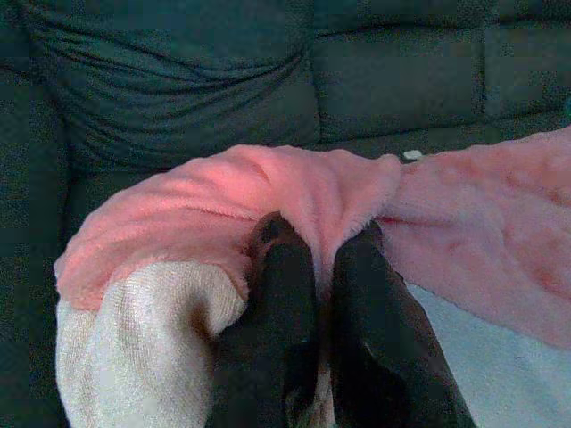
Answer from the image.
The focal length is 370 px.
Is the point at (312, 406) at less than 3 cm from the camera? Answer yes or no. No.
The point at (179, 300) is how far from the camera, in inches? 2.5
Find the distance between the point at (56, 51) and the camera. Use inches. 21.1
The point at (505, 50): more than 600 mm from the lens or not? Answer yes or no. Yes.
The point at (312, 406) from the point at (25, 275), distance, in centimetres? 37.7
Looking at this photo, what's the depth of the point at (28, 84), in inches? 21.6
